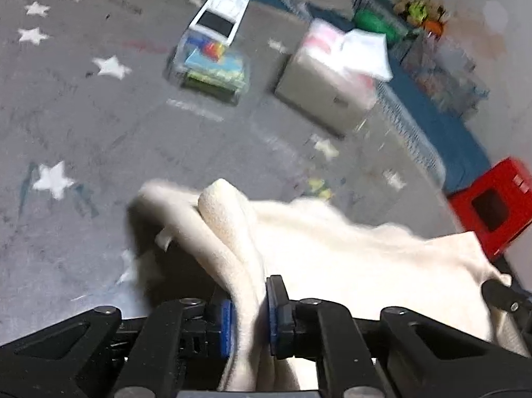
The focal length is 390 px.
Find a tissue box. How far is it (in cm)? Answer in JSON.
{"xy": [336, 96], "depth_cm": 35.0}
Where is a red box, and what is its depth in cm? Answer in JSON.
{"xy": [500, 205], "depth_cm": 145.7}
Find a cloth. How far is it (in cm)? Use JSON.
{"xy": [368, 269], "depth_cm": 23.9}
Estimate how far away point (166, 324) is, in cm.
9.2
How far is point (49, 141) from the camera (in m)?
0.207
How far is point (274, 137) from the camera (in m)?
0.320
